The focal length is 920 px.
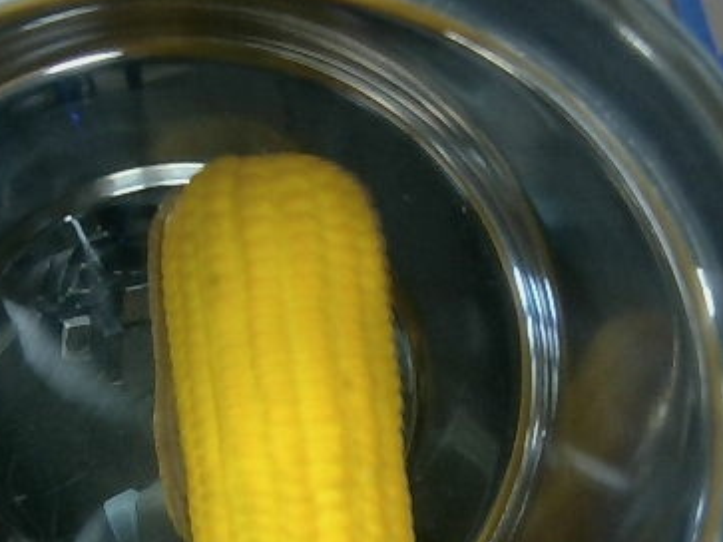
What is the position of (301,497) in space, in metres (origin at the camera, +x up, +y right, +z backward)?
(-0.046, -0.012, -0.184)

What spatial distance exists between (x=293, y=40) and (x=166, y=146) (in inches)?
2.14

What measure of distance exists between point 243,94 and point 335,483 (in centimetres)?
9.4

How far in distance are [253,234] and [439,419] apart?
96mm

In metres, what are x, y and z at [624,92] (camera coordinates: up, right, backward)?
(0.032, 0.047, -0.172)

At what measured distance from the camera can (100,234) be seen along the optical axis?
0.817ft

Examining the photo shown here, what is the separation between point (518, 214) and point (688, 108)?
6.7 cm

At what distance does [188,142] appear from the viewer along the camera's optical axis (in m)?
0.24

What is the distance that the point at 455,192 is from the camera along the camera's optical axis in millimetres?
237

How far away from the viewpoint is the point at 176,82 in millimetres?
214

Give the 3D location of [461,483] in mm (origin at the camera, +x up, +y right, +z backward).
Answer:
(-60, 28, -259)

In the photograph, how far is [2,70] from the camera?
18.6cm

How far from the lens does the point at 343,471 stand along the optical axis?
0.19 metres

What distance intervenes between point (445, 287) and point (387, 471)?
0.263 feet

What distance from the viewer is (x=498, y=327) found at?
258mm

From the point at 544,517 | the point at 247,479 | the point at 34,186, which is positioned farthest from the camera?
the point at 544,517

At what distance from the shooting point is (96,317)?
25.3 centimetres

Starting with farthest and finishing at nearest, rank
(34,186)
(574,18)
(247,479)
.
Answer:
1. (34,186)
2. (247,479)
3. (574,18)

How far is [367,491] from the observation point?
0.19 meters

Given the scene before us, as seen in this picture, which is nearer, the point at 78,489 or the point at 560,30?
the point at 560,30

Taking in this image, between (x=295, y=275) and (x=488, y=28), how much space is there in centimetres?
6.1

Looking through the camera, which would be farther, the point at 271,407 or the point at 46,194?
the point at 46,194

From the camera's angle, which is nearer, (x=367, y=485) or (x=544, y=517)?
(x=367, y=485)
